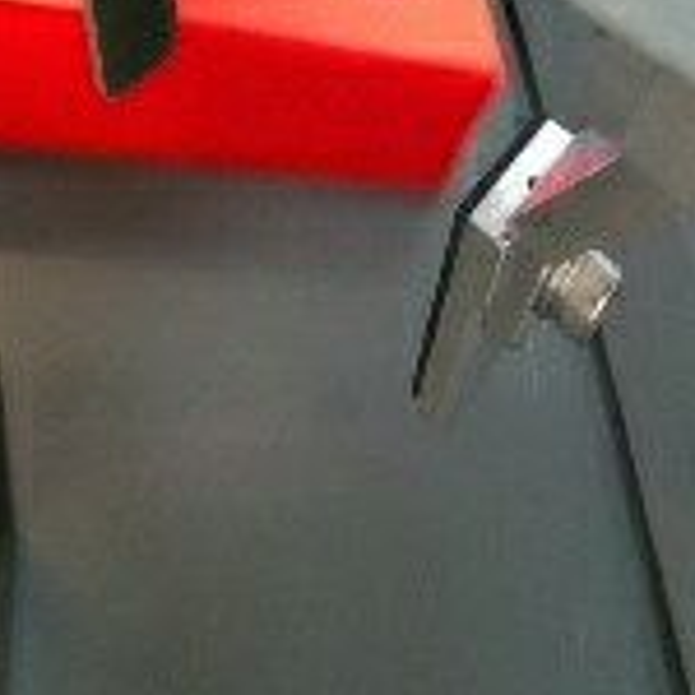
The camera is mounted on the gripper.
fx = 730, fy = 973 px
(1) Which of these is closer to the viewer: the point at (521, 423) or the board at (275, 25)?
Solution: Looks like the board at (275, 25).
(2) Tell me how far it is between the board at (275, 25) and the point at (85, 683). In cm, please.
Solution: Around 16.1 centimeters, point to point.
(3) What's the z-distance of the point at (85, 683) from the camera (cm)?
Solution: Roughly 18.6 centimeters.
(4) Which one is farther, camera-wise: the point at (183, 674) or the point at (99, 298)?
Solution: The point at (99, 298) is the more distant one.
